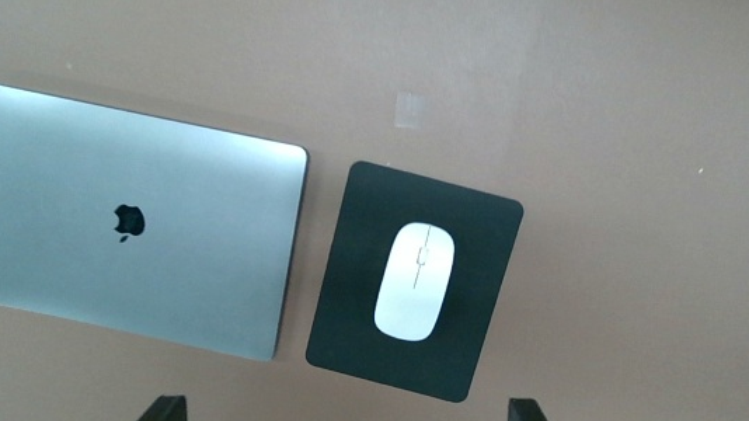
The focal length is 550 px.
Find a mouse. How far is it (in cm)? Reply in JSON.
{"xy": [421, 258], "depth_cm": 50.5}
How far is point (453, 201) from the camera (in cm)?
49.7
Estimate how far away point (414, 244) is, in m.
0.504
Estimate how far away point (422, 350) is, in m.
0.525
